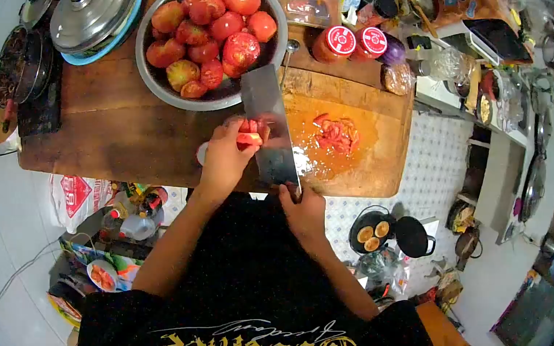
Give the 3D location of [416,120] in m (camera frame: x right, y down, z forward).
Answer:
(0.973, -0.359, 1.317)

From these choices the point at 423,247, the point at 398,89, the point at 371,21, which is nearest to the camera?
the point at 371,21

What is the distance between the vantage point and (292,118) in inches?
21.19

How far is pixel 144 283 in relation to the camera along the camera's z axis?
0.878 ft

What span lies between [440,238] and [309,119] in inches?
80.86

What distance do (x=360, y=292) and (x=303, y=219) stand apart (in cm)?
17.6

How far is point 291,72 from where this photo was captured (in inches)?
19.82

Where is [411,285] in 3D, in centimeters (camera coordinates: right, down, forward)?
(140.2, 116.7, 180.1)

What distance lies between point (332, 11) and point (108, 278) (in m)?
1.304

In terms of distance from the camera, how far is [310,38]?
19.92 inches

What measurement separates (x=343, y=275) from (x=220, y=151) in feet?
0.981

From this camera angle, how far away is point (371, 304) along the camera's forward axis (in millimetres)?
335

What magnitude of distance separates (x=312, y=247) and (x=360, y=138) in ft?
1.117

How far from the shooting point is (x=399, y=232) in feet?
4.605

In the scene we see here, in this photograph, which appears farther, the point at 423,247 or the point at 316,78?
the point at 423,247

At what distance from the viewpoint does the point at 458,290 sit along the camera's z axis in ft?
5.465

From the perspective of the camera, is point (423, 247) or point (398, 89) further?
point (423, 247)

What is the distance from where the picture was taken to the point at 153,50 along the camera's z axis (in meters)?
0.387

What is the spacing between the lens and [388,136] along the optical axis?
581mm

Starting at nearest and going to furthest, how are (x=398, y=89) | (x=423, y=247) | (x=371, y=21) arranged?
1. (x=371, y=21)
2. (x=398, y=89)
3. (x=423, y=247)

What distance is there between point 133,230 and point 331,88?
3.808 ft

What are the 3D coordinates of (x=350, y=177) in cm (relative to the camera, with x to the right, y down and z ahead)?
(20.2, 1.2, 59.1)
